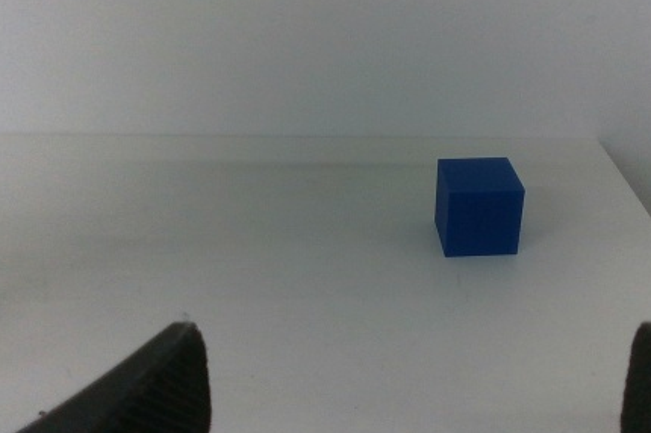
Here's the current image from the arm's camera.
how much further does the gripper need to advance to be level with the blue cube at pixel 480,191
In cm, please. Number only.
32
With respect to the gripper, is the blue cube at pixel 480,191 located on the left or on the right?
right
